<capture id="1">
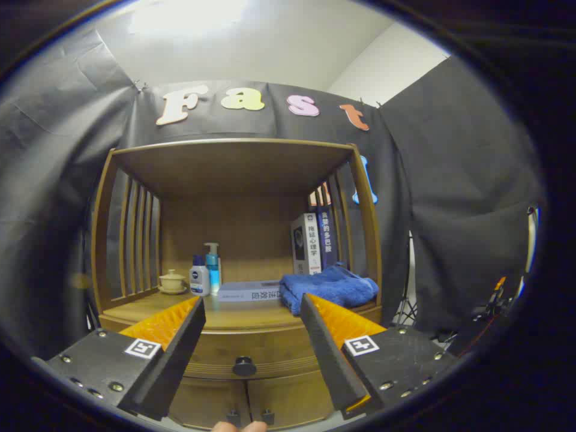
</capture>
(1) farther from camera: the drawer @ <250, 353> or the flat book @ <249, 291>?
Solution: Depth comparison of the drawer @ <250, 353> and the flat book @ <249, 291>: the farther is the flat book.
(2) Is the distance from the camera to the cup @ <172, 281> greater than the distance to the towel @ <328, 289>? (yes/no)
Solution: Yes
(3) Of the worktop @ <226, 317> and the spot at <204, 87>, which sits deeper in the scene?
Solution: Out of the worktop @ <226, 317> and the spot at <204, 87>, the one further from the camera is the spot at <204, 87>.
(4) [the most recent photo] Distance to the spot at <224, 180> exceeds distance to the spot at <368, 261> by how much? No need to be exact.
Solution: Along the optical axis, the spot at <224, 180> is offset behind the spot at <368, 261> by 15 cm.
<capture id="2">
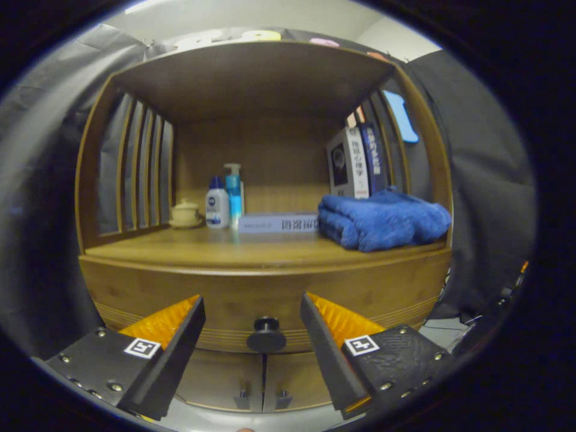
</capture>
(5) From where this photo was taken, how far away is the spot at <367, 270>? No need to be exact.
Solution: Along the camera's viewing axis, the spot at <367, 270> is 18 cm out.
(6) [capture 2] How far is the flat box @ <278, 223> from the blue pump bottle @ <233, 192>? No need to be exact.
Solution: The actual distance between the flat box @ <278, 223> and the blue pump bottle @ <233, 192> is close to 15 cm.
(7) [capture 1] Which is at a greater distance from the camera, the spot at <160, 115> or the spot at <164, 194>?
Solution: Looking at the spot at <160, 115> and the spot at <164, 194>, the one further back is the spot at <160, 115>.
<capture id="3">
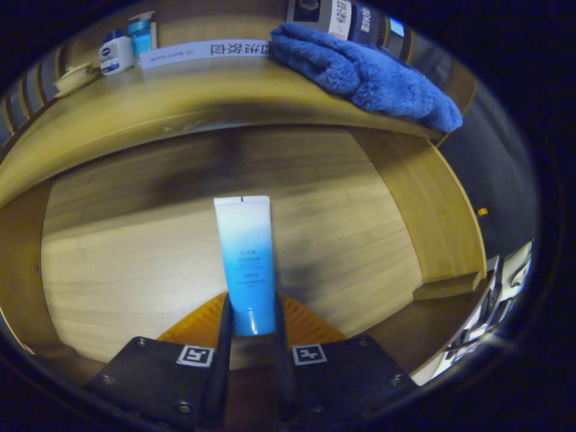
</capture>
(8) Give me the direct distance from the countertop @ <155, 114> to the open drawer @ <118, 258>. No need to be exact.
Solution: The open drawer @ <118, 258> lies at a distance from the countertop @ <155, 114> of about 15 cm.
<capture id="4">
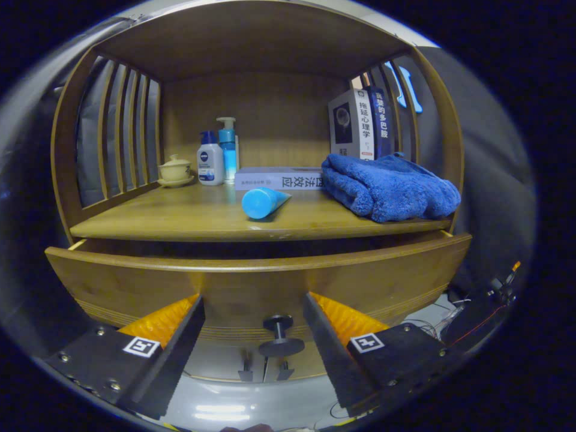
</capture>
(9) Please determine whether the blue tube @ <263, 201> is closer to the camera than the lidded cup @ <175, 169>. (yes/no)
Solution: Yes
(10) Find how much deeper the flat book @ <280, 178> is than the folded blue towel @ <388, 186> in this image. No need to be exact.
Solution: The flat book @ <280, 178> is farther from the camera than the folded blue towel @ <388, 186> by 16 cm.
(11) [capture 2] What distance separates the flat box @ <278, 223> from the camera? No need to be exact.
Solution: As far as I can tell, the flat box @ <278, 223> is 37 cm from the camera.
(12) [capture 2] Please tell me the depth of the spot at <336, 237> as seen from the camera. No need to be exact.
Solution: The distance between the camera and the spot at <336, 237> comes out to 26 cm.
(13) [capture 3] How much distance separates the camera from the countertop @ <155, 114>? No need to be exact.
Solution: The estimated depth of the countertop @ <155, 114> from the camera is 7 cm.
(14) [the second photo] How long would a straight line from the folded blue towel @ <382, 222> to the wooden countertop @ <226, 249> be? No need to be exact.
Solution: The direct distance between the folded blue towel @ <382, 222> and the wooden countertop @ <226, 249> works out to 19 cm.
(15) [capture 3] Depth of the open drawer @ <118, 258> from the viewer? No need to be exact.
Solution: The estimated depth of the open drawer @ <118, 258> from the camera is 13 cm.
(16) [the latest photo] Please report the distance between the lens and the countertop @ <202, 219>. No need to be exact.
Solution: Measured from the camera, the countertop @ <202, 219> is 19 cm away.
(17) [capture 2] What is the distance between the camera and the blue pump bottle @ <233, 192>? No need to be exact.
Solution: Relative to the camera, the blue pump bottle @ <233, 192> sits at a depth of 45 cm.
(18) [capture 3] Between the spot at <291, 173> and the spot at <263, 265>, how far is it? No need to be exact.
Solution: The segment joining the spot at <263, 265> and the spot at <291, 173> has a length of 13 cm.
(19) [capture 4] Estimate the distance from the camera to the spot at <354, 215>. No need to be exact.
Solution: The distance between the lens and the spot at <354, 215> is 21 cm.
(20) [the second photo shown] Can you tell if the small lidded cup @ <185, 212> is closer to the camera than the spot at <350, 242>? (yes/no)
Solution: No
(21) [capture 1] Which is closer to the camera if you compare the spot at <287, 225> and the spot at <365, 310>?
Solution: From the camera's viewpoint, the closer of the spot at <287, 225> and the spot at <365, 310> is the spot at <365, 310>.
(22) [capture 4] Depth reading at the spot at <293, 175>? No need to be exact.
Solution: The distance between the lens and the spot at <293, 175> is 34 cm.
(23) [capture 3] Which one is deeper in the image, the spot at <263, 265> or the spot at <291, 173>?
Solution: Between the spot at <263, 265> and the spot at <291, 173>, the one that lies farther from the camera is the spot at <291, 173>.
